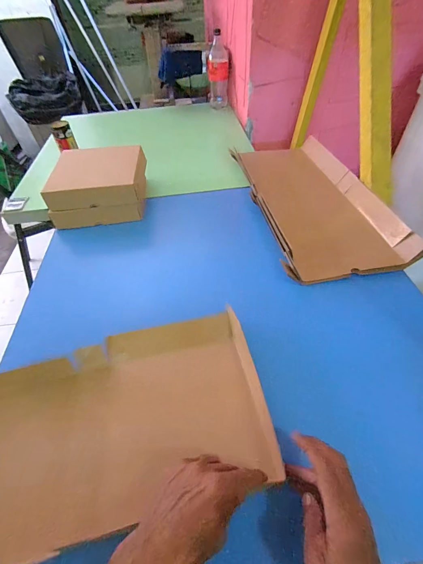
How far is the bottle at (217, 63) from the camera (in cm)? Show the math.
Endpoints: (218, 28), (217, 108)
True span ≈ 34.8 cm
Apparent span = √((218 − 217)² + (108 − 28)²) = 80 px
Focal length ≈ 280 px
Distance = focal length × true span / apparent span = 280 × 34.8 / 80 = 121.8 cm
